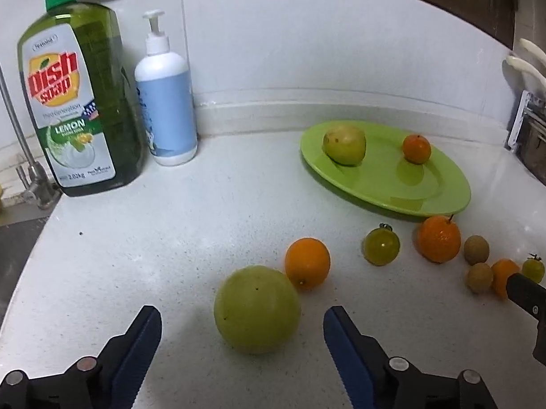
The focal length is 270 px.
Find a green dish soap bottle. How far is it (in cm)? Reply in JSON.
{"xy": [72, 77], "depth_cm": 18.9}
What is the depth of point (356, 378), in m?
0.07
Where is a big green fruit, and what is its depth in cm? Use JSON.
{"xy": [256, 308], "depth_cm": 13.2}
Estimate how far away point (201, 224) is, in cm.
24.0
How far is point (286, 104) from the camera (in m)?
0.35
